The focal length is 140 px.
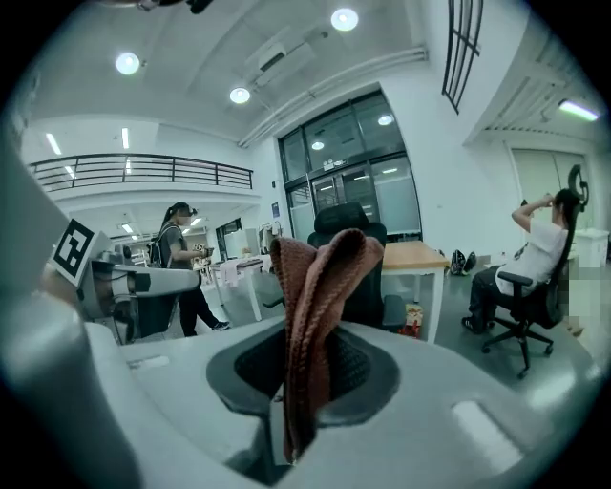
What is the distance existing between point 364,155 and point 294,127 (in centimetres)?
245.7

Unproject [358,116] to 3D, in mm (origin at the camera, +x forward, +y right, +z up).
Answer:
(2862, 1330, 3370)

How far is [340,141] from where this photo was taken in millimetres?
3262

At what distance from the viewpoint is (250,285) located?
1632 mm

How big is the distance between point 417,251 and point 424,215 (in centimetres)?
212.8

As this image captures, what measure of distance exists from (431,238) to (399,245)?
178.6 cm

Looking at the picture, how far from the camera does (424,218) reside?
236.9cm

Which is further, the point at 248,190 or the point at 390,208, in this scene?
the point at 248,190

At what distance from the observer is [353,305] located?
0.815 meters

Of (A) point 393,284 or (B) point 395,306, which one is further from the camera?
(A) point 393,284

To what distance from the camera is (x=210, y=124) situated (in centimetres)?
308.1

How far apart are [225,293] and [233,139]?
4.801 metres

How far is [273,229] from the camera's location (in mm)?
4130

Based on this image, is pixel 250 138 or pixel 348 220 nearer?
pixel 348 220

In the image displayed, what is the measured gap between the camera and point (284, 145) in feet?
13.899

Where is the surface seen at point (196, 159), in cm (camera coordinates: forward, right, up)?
(307.9, -306.8, 240.7)

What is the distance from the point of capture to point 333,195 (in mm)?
3585

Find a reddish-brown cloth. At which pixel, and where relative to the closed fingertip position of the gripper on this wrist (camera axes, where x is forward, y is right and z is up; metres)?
(320,316), offset (-0.034, 0.014, 0.016)
